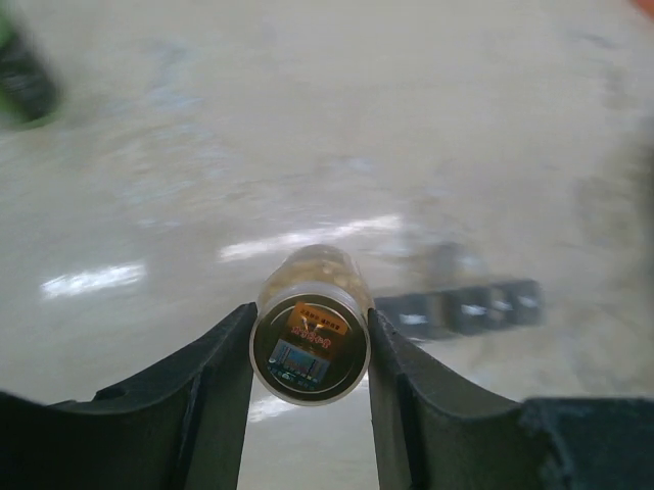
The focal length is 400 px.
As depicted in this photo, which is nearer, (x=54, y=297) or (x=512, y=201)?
(x=54, y=297)

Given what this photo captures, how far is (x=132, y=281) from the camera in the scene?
27.3 centimetres

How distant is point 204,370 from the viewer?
8.6cm

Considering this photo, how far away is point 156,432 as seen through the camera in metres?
0.060

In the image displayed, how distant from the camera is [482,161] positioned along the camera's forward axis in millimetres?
366

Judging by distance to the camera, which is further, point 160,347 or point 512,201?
point 512,201

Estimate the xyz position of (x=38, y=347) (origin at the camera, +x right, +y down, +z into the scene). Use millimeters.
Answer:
(-191, 64, 254)

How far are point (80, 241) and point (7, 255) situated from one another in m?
0.042

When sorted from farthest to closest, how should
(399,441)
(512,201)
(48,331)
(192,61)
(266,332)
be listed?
1. (512,201)
2. (192,61)
3. (48,331)
4. (266,332)
5. (399,441)

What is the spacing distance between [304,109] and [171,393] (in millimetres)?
285

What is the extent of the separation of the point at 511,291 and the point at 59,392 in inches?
13.66

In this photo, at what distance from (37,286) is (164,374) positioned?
236mm

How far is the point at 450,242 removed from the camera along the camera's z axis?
1.140ft

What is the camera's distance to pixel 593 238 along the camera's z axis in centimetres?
39.6

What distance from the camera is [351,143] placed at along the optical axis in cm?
33.0

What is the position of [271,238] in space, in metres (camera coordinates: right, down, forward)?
(-0.047, -0.008, 0.304)

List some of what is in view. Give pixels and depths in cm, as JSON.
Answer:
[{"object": "small amber pill bottle", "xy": [310, 343], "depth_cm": 12.8}]

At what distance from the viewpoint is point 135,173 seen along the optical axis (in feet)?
0.920
